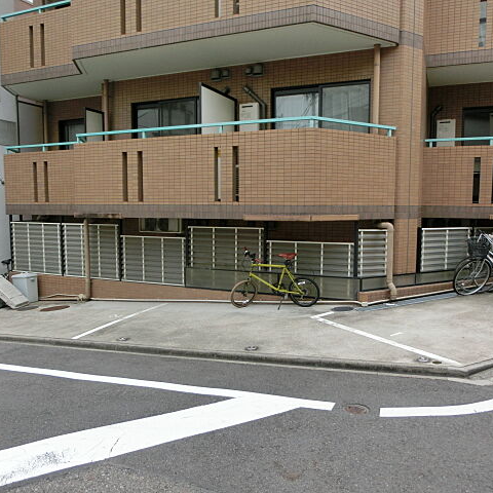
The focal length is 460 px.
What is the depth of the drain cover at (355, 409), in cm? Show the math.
Edge pixels: (344, 409), (369, 409)
Physical size: about 19.1 cm
Size in pixels = 369 - 344 = 25 px
Distance from the camera = focal length * physical size / size in pixels = 460 * 19.1 / 25 = 351.4 cm
